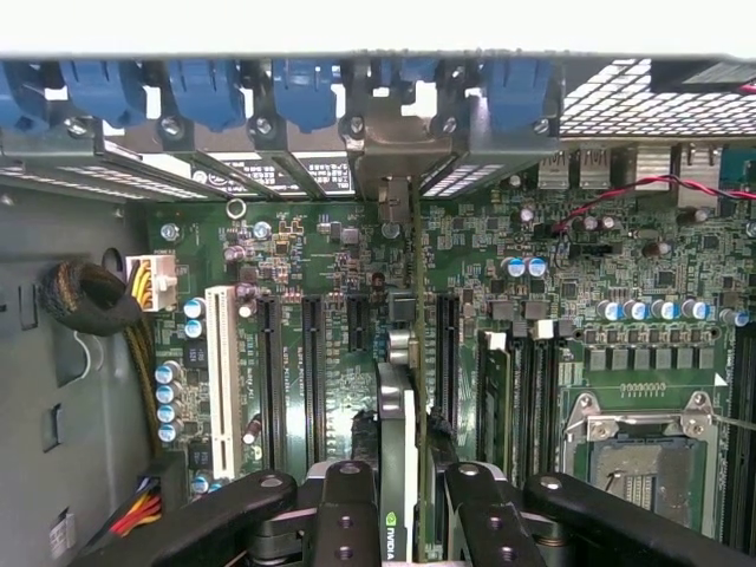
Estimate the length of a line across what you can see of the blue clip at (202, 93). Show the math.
Real span ≈ 1.2 cm
Opposite edges: (174, 100), (238, 86)
Span in the image = √((238 - 174)² + (100 - 86)²) = 66 px
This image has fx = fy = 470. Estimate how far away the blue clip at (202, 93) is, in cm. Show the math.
Depth = focal length · real span / span in the image = 470 · 1.2 / 66 = 8.5 cm
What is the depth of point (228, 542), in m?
0.086
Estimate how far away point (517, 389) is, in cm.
21.8
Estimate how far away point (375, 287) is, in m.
0.214
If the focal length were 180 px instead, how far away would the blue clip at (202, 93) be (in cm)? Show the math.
Depth = focal length · real span / span in the image = 180 · 1.2 / 66 = 3.3 cm
